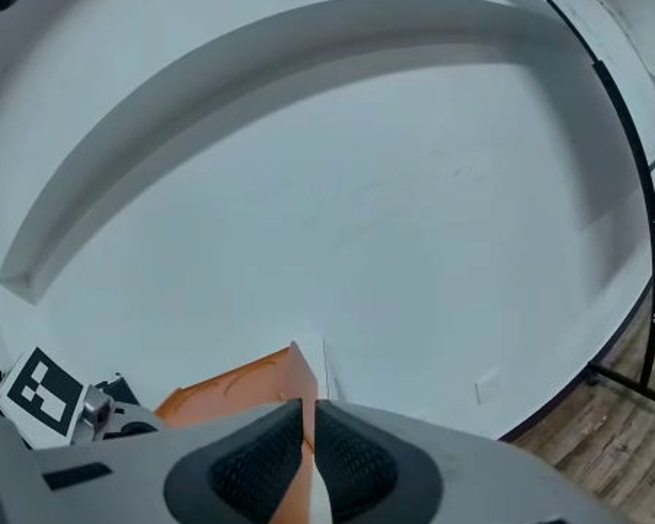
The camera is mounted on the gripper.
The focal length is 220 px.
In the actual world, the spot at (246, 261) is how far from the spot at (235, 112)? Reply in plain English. The 3D distance between the spot at (246, 261) and the spot at (235, 112) comes to 13.7 in.
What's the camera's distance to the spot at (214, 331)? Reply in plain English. The camera's distance to the spot at (214, 331) comes out to 17.6 in.
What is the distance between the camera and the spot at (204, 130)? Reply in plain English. From where the picture was taken, the spot at (204, 130) is about 17.0 in away.
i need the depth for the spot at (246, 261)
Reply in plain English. From where the picture was taken, the spot at (246, 261) is about 17.7 in away.
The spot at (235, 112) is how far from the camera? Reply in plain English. The range from the camera to the spot at (235, 112) is 17.2 in.
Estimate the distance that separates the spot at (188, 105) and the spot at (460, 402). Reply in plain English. The spot at (188, 105) and the spot at (460, 402) are 41.3 in apart.
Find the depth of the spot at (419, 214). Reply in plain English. The camera's distance to the spot at (419, 214) comes out to 18.9 in.
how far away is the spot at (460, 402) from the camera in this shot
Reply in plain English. In this image, the depth of the spot at (460, 402) is roughly 20.4 in.
